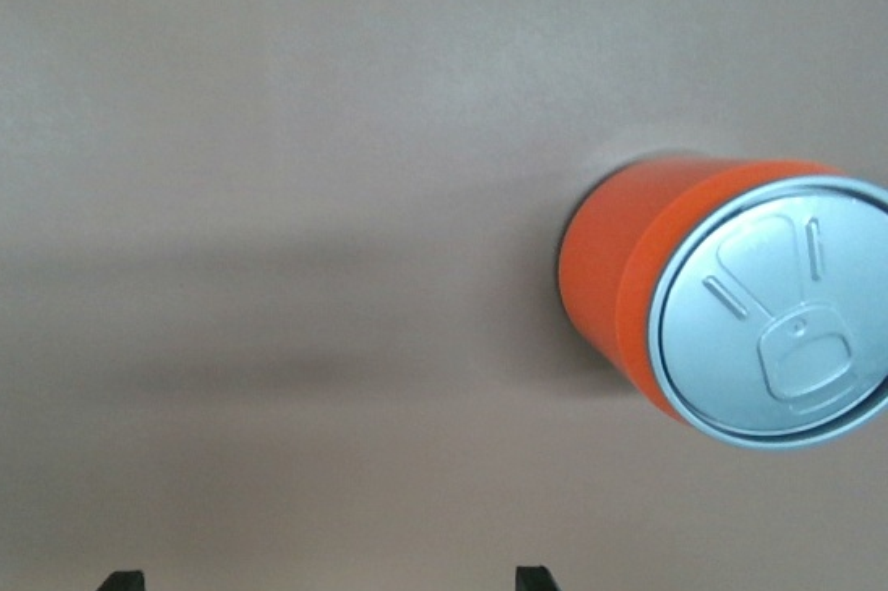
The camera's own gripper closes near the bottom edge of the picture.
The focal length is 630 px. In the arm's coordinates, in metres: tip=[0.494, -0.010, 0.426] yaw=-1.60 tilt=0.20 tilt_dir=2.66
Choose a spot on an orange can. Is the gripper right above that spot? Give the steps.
Orange can: at (728, 280)
Where the gripper would land: (397, 278)
Offset right in the image ≈ 0.198 m
Offset up in the image ≈ 0.037 m
Image right, in the arm's axes = (cos(yaw), sin(yaw)) = (cos(-1.60), sin(-1.60)) = (-0.029, -1.000)
Image up, in the arm's axes = (-sin(yaw), cos(yaw)) = (1.000, -0.029)
Move = offset right · image right + offset up · image up = 0.198 · (-0.029, -1.000) + 0.037 · (1.000, -0.029) = (0.031, -0.199) m
Goal = tip + move = (0.494, -0.010) + (0.031, -0.199) = (0.525, -0.209) m
Distance to move = √(0.031² + (-0.199)²) = 0.201 m
Lined up (within 0.02 m)? 0.201 ≥ 0.02, so no
